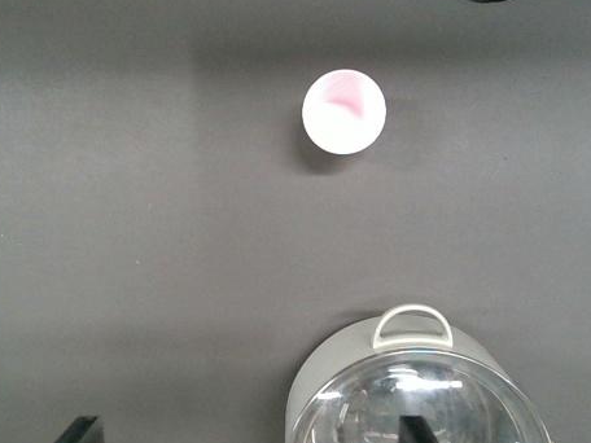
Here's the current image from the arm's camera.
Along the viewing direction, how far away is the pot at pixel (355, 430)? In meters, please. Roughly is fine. 0.54 meters
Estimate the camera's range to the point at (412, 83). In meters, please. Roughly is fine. 0.55 meters
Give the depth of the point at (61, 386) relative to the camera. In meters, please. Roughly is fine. 0.57 meters
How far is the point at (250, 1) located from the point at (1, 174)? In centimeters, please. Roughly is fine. 34 centimeters
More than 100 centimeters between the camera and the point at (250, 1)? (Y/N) N
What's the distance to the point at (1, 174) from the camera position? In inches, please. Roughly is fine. 22 inches
